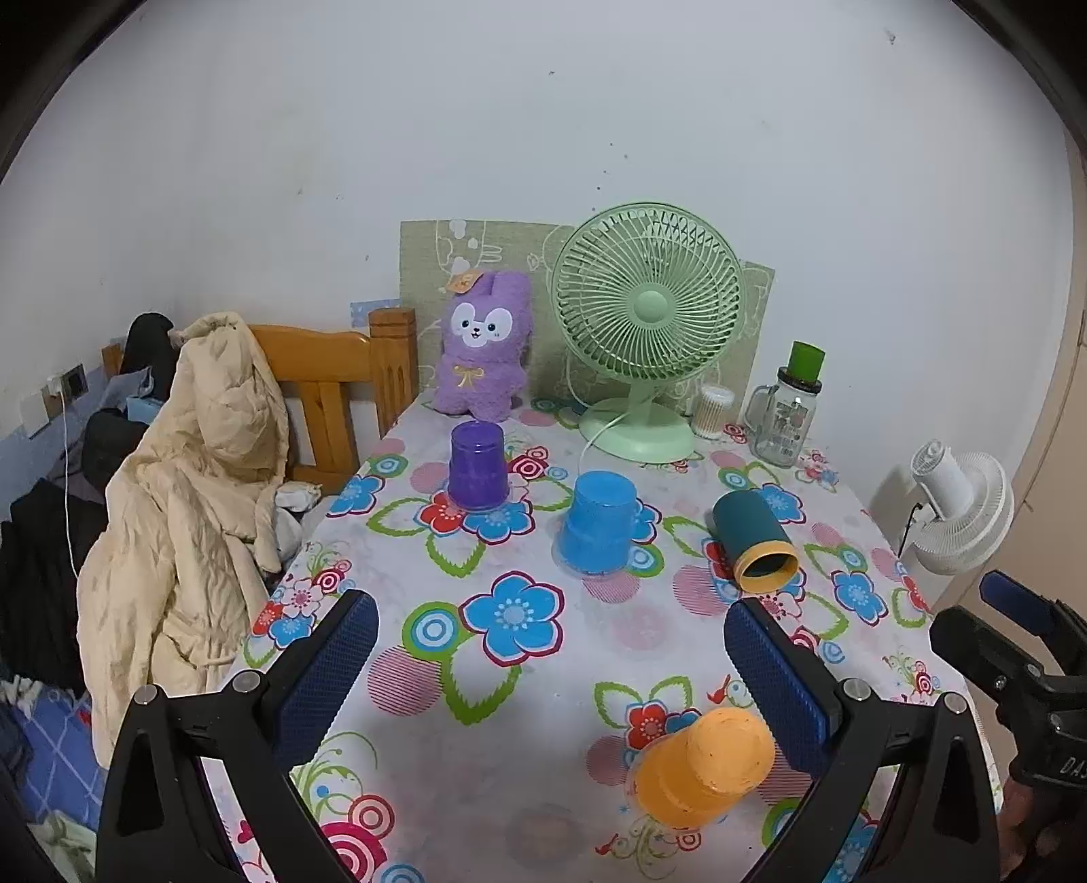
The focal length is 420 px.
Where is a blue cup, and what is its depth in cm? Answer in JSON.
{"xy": [598, 528], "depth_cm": 34.1}
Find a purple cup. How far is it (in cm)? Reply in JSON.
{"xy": [477, 464], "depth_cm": 40.6}
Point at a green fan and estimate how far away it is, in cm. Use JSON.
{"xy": [647, 286], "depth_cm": 39.2}
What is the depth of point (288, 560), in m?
0.542
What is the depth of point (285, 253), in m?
0.549
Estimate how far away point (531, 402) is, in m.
0.672
